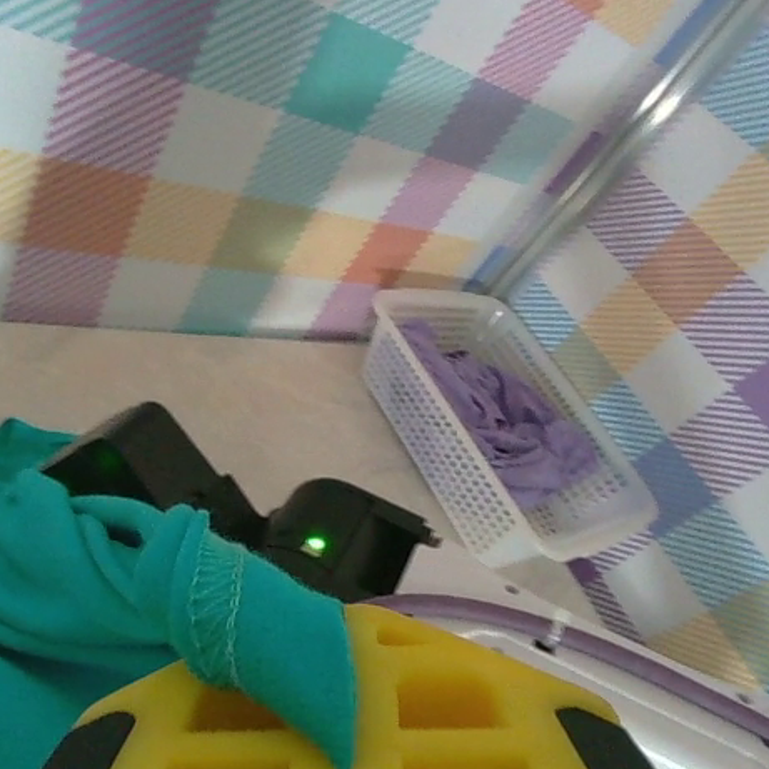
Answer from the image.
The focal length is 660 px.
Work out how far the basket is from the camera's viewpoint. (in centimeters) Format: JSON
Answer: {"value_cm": 77.3}
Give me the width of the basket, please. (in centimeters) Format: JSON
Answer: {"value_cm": 35.2}
